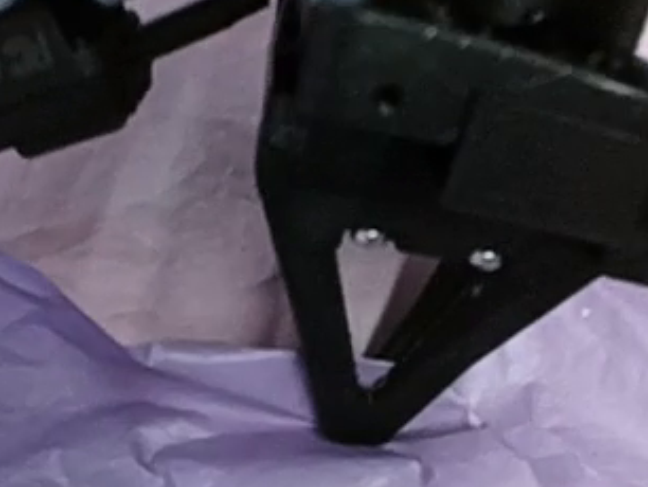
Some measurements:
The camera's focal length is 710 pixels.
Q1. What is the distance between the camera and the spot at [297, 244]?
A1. The spot at [297, 244] sits about 4.6in away.

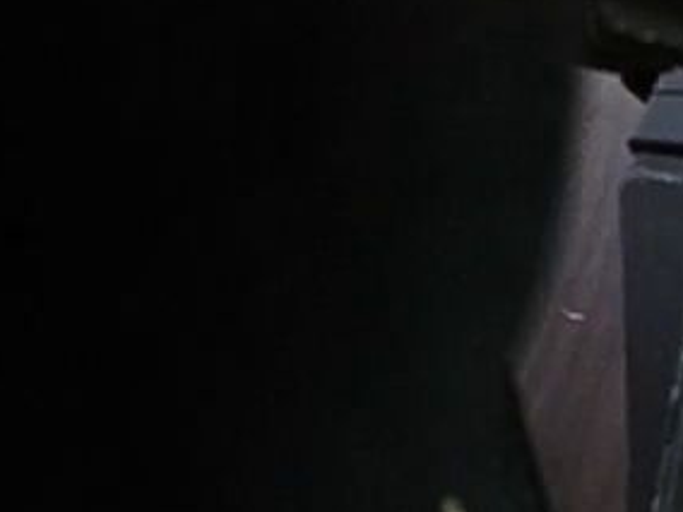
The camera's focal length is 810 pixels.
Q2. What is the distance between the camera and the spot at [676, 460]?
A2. The spot at [676, 460] sits about 3.9in away.

